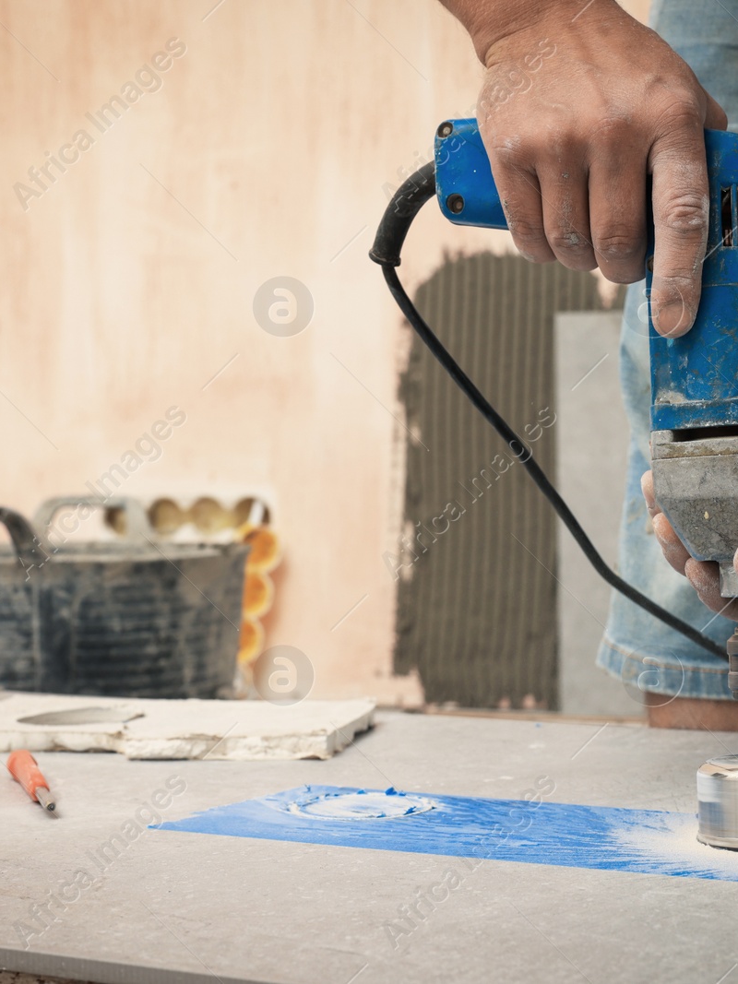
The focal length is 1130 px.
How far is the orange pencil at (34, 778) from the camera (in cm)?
83.6
